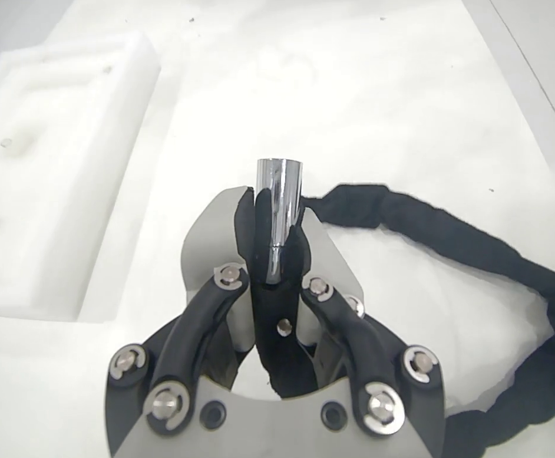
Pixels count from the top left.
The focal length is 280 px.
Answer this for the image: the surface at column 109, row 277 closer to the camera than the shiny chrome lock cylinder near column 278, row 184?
Nope.
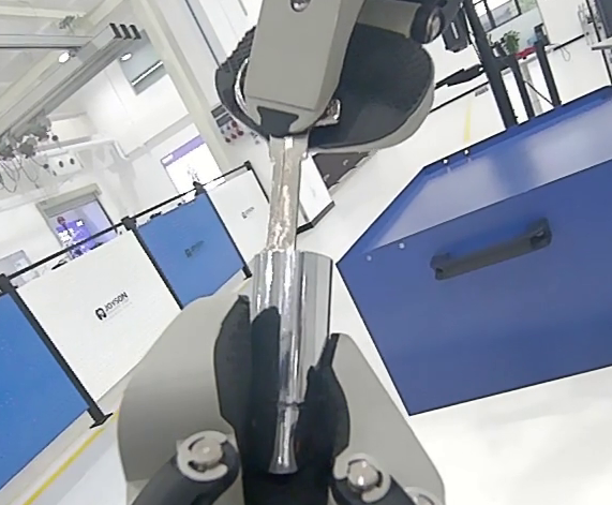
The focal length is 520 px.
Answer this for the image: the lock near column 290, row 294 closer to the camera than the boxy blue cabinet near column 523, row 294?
Yep.
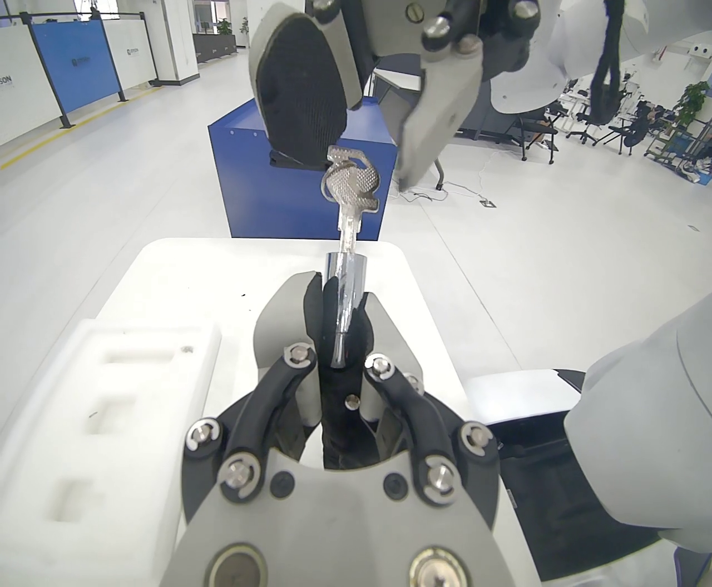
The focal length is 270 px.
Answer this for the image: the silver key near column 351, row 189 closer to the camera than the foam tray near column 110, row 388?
Yep.
